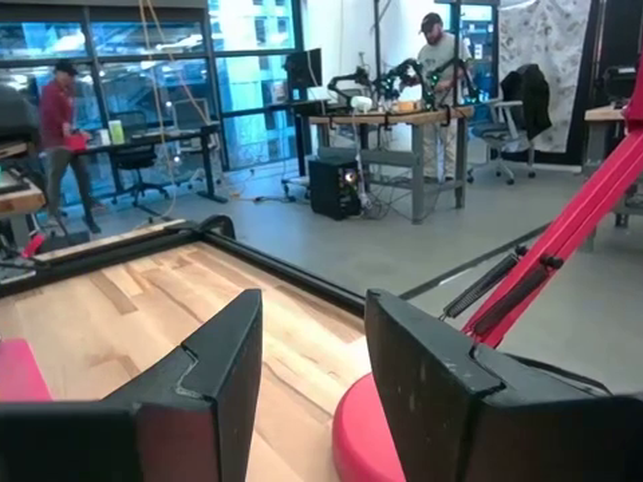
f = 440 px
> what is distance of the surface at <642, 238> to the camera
I'd estimate 2.87 m.
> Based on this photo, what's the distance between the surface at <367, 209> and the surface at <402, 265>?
1.29 m
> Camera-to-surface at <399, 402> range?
0.09 m from the camera.
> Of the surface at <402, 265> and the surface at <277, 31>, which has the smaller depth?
The surface at <402, 265> is nearer the lens.
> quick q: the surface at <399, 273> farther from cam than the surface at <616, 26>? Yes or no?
no
